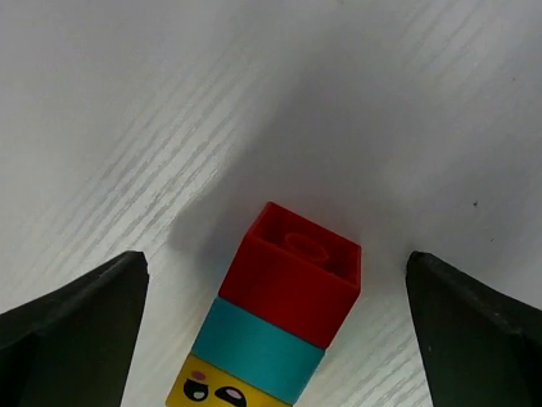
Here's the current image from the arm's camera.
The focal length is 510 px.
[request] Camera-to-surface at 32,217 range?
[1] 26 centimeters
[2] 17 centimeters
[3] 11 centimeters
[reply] 2
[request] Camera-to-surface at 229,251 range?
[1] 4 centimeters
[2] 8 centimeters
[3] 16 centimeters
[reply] 3
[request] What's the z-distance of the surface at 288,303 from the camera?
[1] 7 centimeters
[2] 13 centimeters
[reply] 2
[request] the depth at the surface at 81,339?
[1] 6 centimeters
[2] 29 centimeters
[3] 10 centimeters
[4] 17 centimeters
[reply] 3
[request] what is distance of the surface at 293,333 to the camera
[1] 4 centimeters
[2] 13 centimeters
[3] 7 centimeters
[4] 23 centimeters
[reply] 2
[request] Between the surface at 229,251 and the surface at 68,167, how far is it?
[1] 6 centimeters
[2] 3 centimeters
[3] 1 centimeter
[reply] 1
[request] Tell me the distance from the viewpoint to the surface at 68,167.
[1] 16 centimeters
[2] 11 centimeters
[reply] 1
